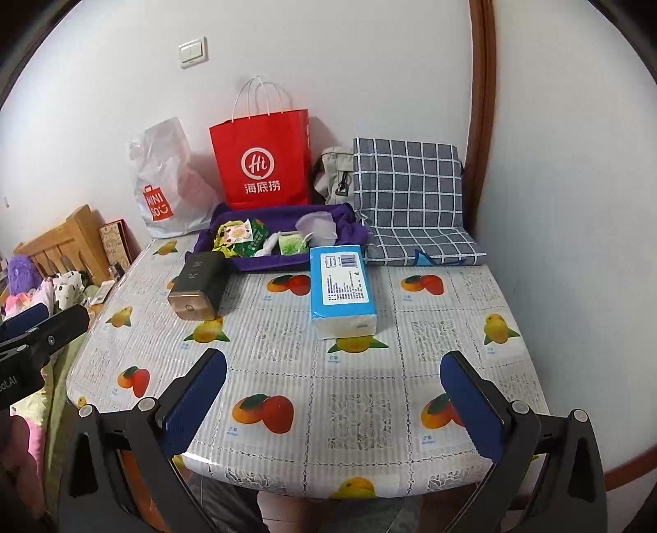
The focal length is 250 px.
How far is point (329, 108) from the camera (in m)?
0.567
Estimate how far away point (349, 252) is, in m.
0.430
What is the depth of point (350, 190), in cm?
59.4
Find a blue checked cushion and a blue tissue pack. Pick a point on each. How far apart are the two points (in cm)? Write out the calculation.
Blue checked cushion: pixel (407, 185), depth ≈ 53.7 cm
Blue tissue pack: pixel (343, 311), depth ≈ 34.0 cm
Difference across the image ≈ 30.2 cm
Depth difference = 53.7 − 34.0 = 19.7 cm
Distance = √(difference across the image² + depth difference²) = √(30.2² + 19.7²) = 36.1 cm
